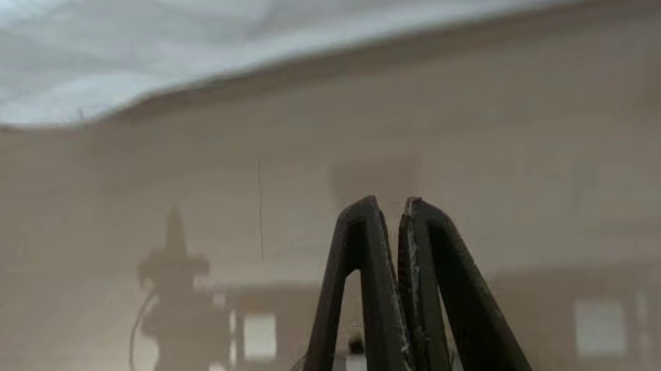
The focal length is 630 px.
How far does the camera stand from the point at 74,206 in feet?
4.94

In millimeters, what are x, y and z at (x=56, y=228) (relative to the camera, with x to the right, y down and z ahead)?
(-663, 108, 1535)

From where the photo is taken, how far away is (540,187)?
104.4cm

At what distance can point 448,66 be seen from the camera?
1.13 m

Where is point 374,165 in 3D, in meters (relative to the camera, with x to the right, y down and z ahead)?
(0.080, -0.035, 1.177)

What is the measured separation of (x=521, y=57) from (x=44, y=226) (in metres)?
1.17

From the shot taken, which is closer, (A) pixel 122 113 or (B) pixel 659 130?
(B) pixel 659 130

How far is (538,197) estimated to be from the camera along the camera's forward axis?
1.04 meters

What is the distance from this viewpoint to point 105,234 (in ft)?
4.81

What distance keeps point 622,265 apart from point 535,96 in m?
0.31

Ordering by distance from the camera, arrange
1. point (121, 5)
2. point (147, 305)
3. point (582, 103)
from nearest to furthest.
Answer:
point (121, 5) → point (582, 103) → point (147, 305)

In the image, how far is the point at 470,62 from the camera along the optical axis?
1112mm

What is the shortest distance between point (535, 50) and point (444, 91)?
165 mm

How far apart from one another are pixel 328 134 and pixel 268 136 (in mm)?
132

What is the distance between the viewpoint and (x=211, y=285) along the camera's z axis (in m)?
1.33

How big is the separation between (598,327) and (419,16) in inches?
22.84

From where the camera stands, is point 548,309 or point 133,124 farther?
point 133,124

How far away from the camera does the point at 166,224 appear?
138.3 cm

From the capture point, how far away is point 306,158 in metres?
1.24

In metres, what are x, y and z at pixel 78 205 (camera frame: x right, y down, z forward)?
(-0.593, 0.050, 1.500)

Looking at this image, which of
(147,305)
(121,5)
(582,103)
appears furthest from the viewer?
(147,305)

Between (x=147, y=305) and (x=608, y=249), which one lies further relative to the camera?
(x=147, y=305)

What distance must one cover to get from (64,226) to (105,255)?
146mm
